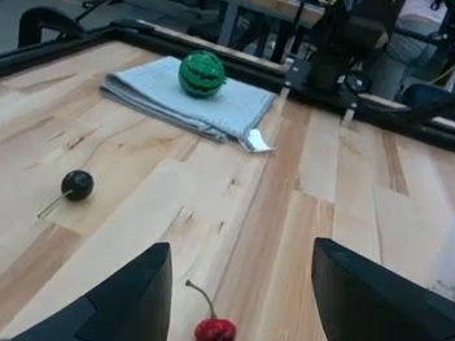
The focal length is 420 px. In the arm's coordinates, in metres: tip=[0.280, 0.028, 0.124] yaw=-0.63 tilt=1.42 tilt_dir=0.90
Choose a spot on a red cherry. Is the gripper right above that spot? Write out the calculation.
Red cherry: at (217, 335)
Spot straight below the gripper: below the image
Offset right in the image ≈ 0.029 m
Offset up in the image ≈ 0.082 m
Image right, in the arm's axes = (cos(yaw), sin(yaw)) = (cos(-0.63), sin(-0.63)) = (0.808, -0.589)
Image up, in the arm's axes = (-sin(yaw), cos(yaw)) = (0.589, 0.808)
Move = offset right * image right + offset up * image up = 0.029 * (0.808, -0.589) + 0.082 * (0.589, 0.808) = (0.072, 0.049) m
New position = tip + move = (0.280, 0.028) + (0.072, 0.049) = (0.352, 0.077) m
Distance to move = sqrt(0.072^2 + 0.049^2) = 0.087 m
Lined up (within 0.02 m)? 0.087 >= 0.02, so no
